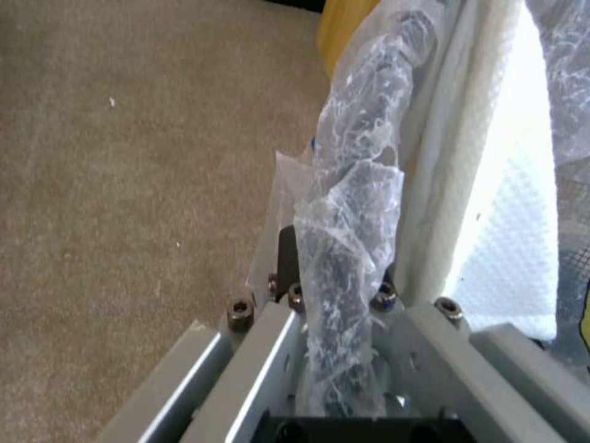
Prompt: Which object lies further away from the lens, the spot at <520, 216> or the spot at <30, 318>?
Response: the spot at <30, 318>

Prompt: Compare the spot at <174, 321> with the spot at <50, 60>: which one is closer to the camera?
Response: the spot at <174, 321>

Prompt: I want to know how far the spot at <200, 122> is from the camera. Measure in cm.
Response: around 54.5cm

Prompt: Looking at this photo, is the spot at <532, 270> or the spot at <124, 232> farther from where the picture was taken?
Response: the spot at <124, 232>

